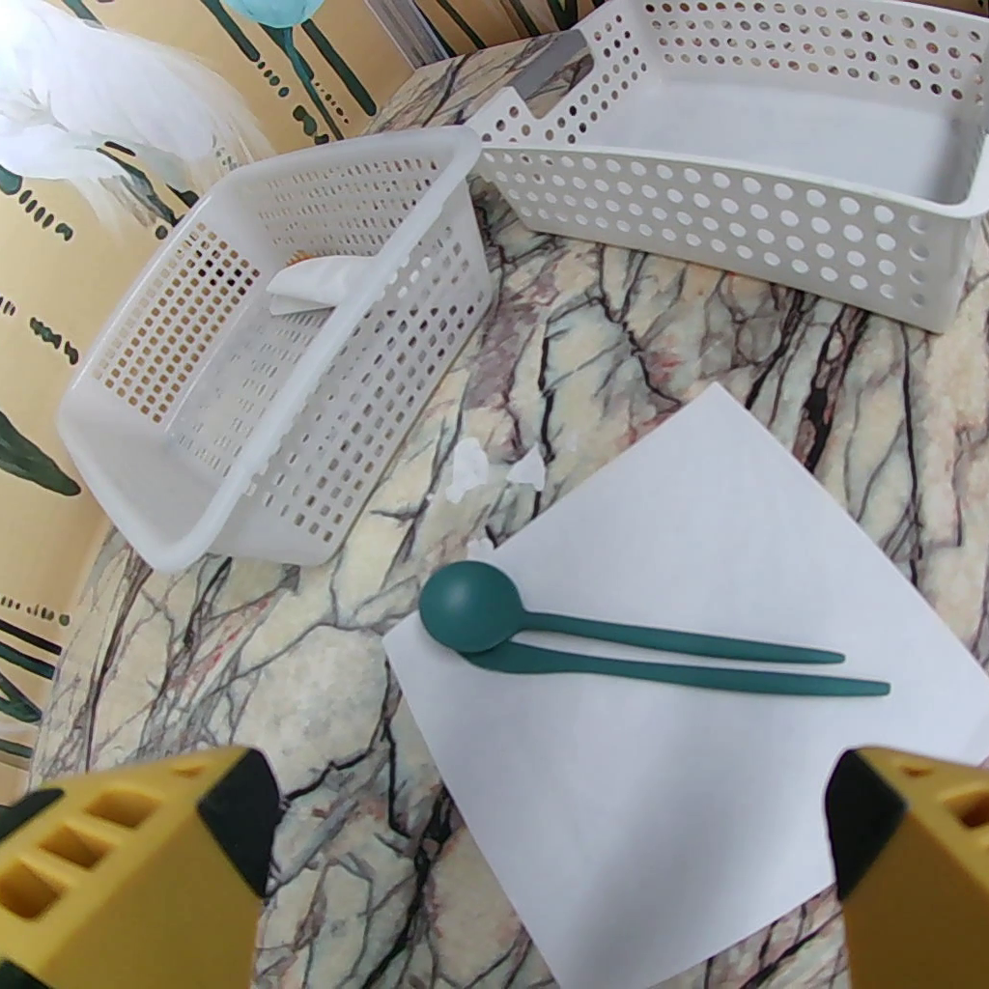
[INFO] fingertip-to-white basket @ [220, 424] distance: 438 millimetres
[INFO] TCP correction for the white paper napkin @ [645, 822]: 43 millimetres right; 128 millimetres down
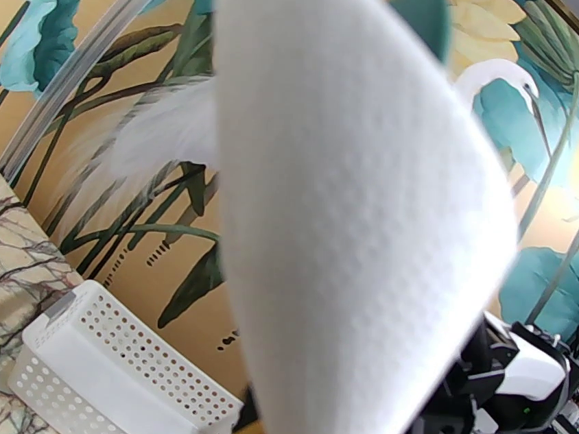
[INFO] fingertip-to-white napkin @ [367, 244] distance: 61 millimetres
